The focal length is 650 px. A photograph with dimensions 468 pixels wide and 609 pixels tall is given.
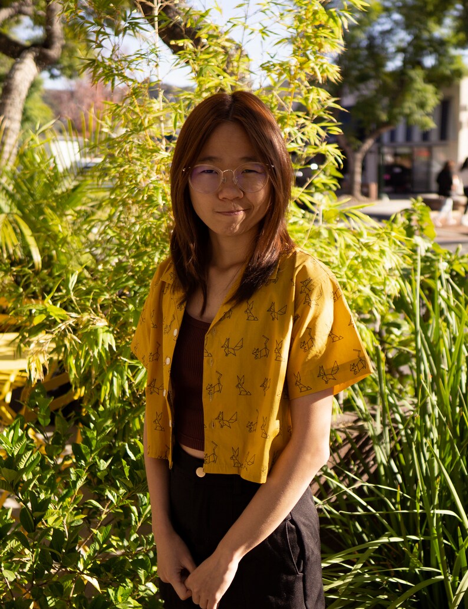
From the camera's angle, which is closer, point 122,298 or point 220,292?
point 220,292

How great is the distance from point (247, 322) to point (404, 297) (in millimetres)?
1582

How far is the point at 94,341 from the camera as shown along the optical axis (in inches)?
96.2

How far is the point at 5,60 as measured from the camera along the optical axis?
963 inches

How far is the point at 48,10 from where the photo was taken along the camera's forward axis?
739cm

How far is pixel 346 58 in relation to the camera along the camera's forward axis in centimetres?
2234

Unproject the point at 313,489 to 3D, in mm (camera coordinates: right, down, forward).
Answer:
(300, 696, 2432)

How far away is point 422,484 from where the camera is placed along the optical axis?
6.57 ft

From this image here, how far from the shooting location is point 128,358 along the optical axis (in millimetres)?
2473

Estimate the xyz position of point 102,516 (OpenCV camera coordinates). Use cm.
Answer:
(-41, 66, 201)

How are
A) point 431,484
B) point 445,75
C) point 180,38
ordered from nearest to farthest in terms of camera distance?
point 431,484, point 180,38, point 445,75

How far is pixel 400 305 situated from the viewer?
3201 millimetres

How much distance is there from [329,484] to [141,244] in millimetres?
1213

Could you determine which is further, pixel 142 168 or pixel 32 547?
pixel 142 168

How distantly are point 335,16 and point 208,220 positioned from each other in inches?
56.7

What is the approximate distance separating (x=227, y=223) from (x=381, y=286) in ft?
5.46

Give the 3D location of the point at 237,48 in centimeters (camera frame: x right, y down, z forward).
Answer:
(1, -108, 272)

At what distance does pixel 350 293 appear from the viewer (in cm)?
271

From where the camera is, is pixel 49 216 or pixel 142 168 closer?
pixel 142 168

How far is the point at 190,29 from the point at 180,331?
1.95 meters

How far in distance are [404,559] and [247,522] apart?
94 cm

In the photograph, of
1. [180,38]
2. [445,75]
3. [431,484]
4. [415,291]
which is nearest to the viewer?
[431,484]

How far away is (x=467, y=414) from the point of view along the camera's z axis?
2.15m
